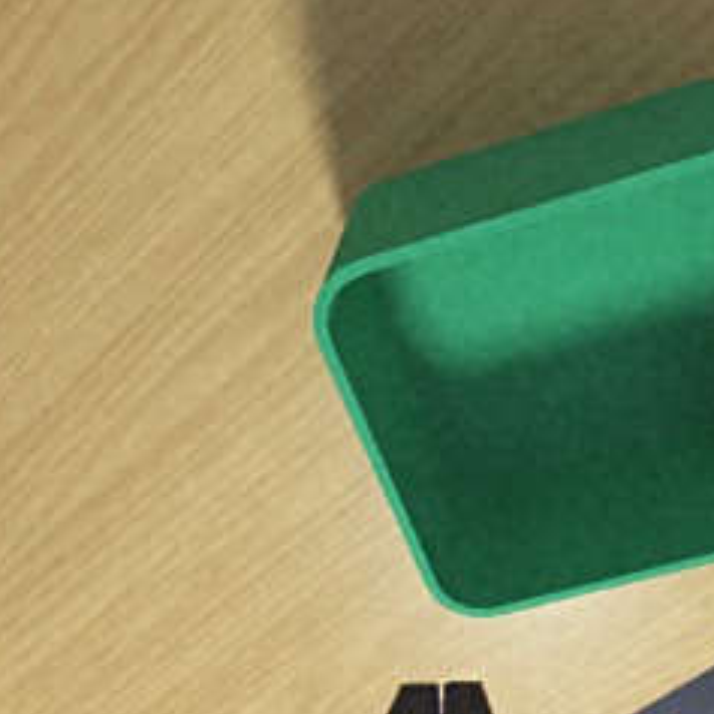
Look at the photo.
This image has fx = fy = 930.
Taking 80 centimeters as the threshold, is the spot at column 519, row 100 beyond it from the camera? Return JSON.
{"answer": false}
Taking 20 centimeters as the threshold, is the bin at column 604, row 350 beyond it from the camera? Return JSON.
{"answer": true}
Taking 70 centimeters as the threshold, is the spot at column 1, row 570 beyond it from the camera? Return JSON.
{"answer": false}
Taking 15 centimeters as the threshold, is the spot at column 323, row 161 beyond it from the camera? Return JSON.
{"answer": true}
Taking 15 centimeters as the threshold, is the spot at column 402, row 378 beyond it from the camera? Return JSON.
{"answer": true}
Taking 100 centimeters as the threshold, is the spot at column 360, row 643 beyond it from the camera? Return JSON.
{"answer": false}
